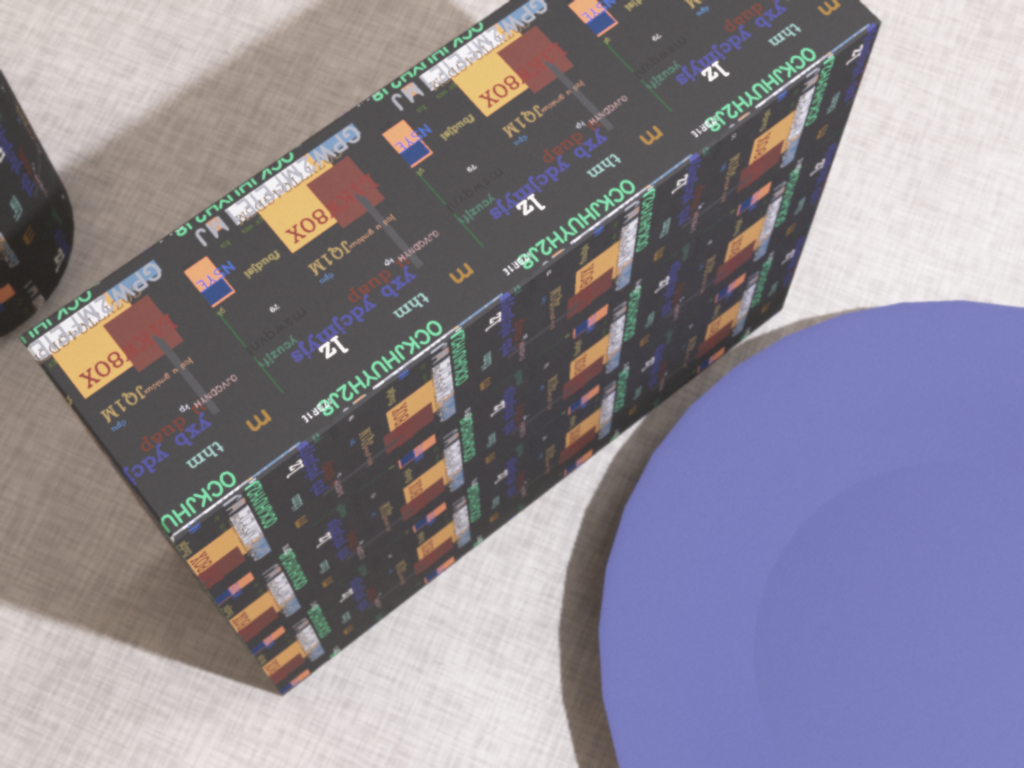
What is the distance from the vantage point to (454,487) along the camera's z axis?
451mm

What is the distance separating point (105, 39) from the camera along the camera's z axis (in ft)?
1.919

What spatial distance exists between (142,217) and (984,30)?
0.297 m

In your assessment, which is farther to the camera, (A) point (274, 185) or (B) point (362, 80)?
(B) point (362, 80)

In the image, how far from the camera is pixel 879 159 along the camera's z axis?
565mm

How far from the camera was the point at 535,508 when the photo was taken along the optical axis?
52.1cm

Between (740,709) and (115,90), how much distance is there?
296 mm

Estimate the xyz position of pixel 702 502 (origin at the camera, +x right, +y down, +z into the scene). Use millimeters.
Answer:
(57, 36, 505)

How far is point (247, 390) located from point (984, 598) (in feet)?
0.838

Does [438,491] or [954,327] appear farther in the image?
[954,327]

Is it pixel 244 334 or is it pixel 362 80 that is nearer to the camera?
pixel 244 334

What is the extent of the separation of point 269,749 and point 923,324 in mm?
237

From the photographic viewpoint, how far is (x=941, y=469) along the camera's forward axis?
0.520 m

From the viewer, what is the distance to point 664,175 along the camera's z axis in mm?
375

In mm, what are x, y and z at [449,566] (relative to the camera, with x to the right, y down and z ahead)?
(-19, 56, 512)

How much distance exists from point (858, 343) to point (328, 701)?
0.640ft

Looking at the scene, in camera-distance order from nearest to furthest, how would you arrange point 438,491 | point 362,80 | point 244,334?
point 244,334 → point 438,491 → point 362,80

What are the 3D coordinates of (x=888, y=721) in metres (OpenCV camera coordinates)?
(0.111, 0.099, 0.492)

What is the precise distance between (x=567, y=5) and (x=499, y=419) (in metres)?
0.106

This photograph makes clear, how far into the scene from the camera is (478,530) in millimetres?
502

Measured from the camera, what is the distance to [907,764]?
487 millimetres

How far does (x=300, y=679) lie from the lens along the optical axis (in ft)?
1.633

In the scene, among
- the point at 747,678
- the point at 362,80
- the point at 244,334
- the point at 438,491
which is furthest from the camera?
the point at 362,80
